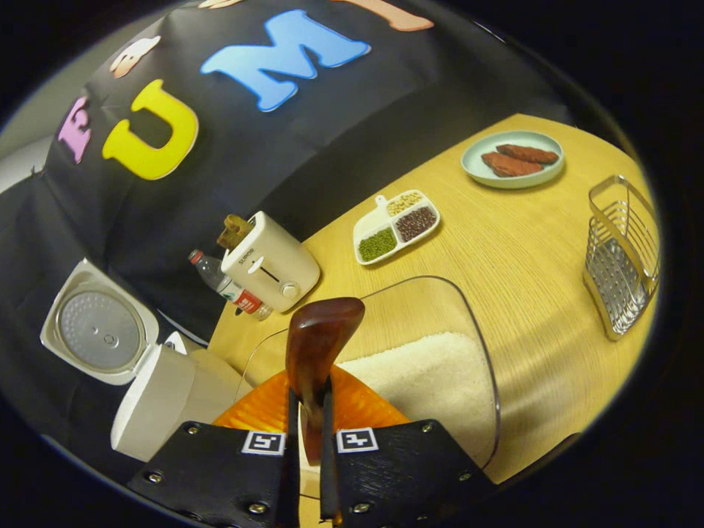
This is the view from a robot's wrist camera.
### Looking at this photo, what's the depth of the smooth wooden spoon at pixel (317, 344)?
Maybe 8.6cm.

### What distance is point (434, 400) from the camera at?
Approximately 18.1cm.

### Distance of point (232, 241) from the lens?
It's roughly 40.6cm from the lens.

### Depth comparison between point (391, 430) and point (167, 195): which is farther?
That would be point (167, 195).

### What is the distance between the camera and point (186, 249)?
Somewhere near 60.3cm.

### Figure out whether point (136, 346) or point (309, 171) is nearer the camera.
The nearer one is point (136, 346).

